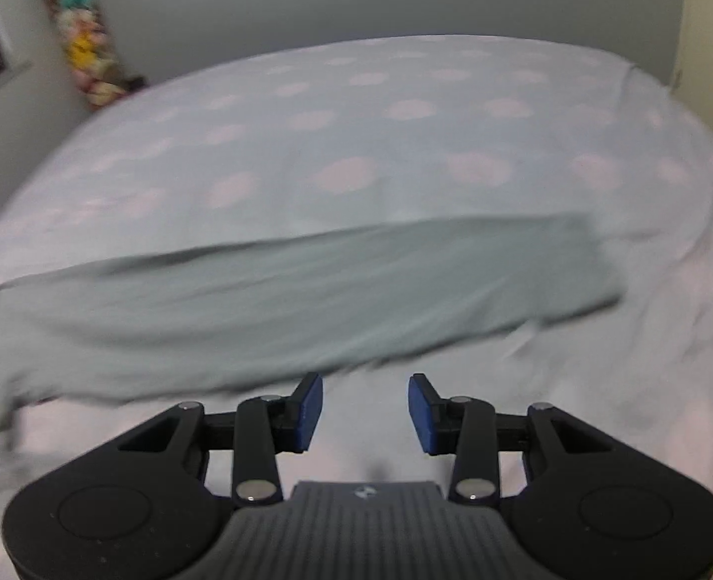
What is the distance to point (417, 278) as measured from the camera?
31.4 centimetres

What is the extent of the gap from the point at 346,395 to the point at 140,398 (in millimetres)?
186

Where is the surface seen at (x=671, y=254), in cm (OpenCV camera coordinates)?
(32.5, -3.7, 28.1)

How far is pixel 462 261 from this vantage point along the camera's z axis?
31.7cm

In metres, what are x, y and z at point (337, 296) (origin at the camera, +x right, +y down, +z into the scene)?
(-0.016, 0.005, 0.316)

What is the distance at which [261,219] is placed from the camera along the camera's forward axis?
0.40 meters

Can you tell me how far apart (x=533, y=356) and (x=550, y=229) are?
0.14 metres

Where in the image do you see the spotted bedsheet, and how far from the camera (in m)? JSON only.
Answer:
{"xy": [374, 146], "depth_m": 0.458}

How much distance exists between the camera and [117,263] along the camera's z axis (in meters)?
0.39

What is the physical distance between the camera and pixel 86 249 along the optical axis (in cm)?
43.2

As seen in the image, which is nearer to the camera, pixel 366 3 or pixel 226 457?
pixel 226 457

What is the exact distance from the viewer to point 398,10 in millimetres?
1286

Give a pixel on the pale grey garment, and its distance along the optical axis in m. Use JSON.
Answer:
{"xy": [294, 301], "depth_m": 0.319}

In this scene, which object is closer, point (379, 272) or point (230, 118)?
point (379, 272)

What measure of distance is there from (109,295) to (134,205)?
177 millimetres

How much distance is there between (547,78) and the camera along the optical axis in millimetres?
577

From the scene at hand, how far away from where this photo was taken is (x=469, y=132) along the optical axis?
0.46m

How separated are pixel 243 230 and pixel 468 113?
14.35 inches

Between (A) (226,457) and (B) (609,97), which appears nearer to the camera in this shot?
(A) (226,457)
